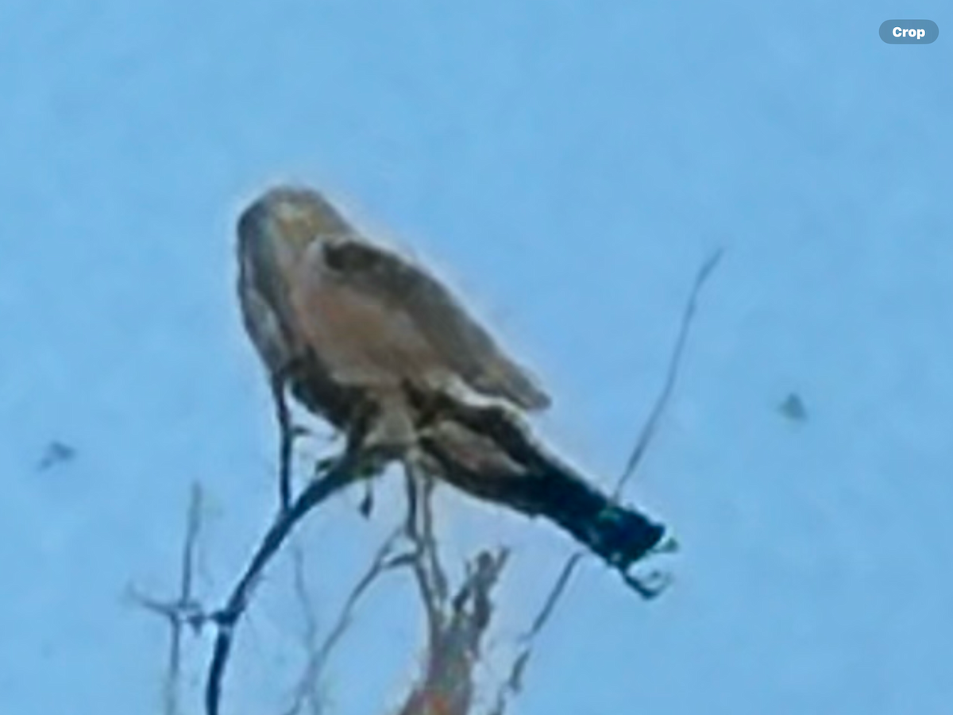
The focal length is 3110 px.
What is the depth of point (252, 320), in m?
1.874
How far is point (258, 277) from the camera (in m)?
1.866
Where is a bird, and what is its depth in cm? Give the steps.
Location: (408, 367)
Edges: (237, 226), (640, 558)
Size in pixels = √((640 − 237)² + (558 − 226)²) = 522 px
Real size ≈ 31.0 cm
Depth = focal length × real size ÷ size in pixels = 3110 × 31.0 ÷ 522 = 184.7 cm
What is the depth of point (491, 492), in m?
1.845
